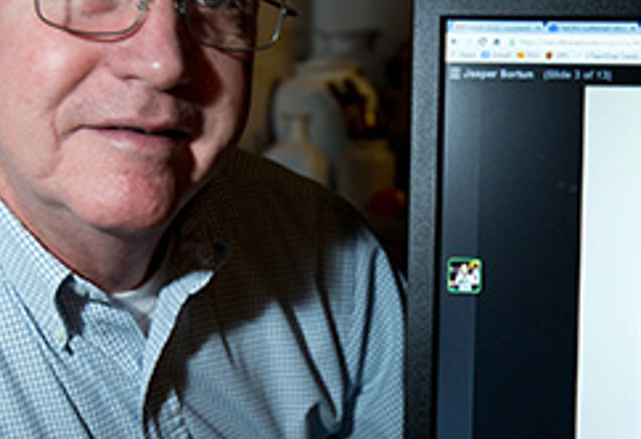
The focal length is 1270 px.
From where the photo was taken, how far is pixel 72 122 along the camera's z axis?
0.87 meters

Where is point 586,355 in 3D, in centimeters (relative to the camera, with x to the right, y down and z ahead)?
(16, 8, 75)

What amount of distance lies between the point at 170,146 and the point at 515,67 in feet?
0.81

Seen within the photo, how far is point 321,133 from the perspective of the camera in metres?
2.50

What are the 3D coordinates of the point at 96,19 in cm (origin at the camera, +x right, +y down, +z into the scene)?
(-14, -13, 86)

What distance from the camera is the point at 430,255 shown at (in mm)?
777

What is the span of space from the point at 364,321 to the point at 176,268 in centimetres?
18

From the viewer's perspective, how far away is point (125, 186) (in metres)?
0.86

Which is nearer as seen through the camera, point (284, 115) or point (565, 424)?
point (565, 424)

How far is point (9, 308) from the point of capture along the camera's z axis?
873 millimetres

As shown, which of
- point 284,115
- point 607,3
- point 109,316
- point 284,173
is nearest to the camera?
point 607,3

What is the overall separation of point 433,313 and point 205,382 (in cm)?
25

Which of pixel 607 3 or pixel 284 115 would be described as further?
pixel 284 115

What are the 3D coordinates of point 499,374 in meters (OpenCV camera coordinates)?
(0.11, 0.09, 0.77)

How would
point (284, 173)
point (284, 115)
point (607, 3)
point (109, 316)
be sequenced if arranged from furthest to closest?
point (284, 115)
point (284, 173)
point (109, 316)
point (607, 3)

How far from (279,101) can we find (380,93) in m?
0.28

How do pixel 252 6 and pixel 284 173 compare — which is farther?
pixel 284 173

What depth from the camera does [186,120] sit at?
0.88 meters

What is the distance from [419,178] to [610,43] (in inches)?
5.6

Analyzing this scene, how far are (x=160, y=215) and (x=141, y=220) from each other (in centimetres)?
1

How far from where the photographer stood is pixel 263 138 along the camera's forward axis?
254cm

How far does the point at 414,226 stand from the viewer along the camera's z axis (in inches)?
30.6

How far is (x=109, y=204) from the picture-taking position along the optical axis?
864 millimetres
